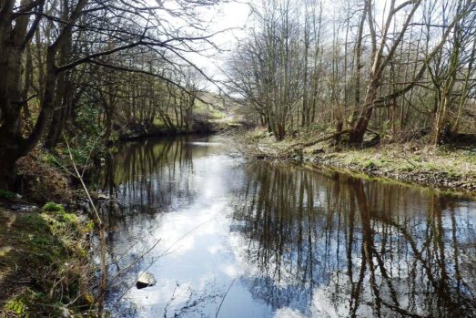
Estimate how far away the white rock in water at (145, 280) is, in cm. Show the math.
Endpoints: (136, 281), (156, 281)
True span ≈ 34.0 cm
Span in pixels = 156 - 136 = 20 px
Focal length ≈ 370 px
Depth = focal length * true span / span in pixels = 370 * 34.0 / 20 = 629.0 cm
